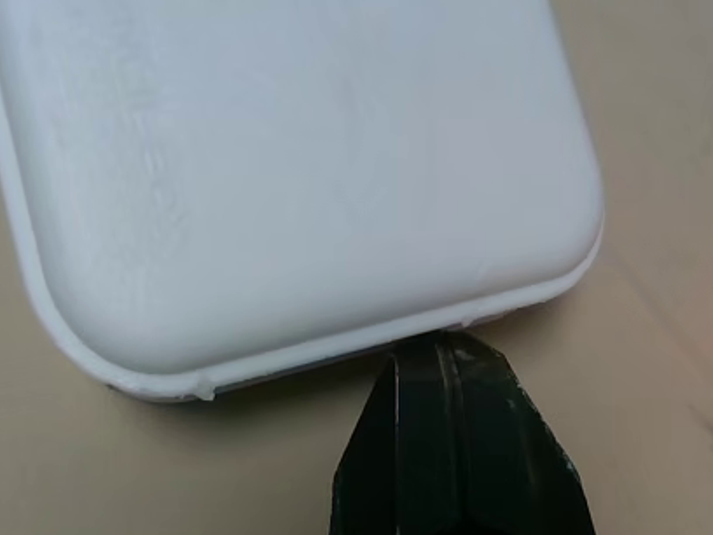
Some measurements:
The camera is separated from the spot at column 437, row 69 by 4 in.
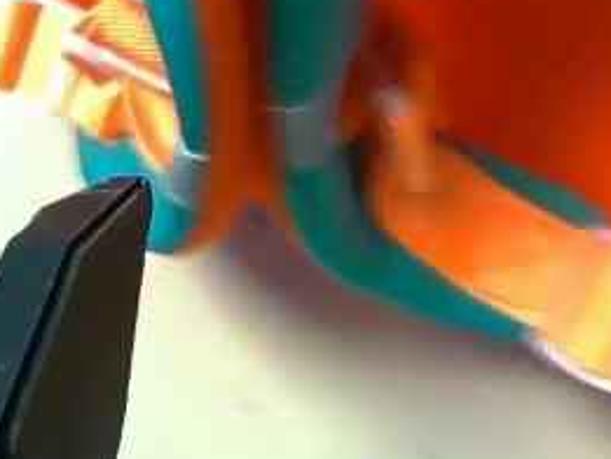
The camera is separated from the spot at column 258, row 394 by 10 in.
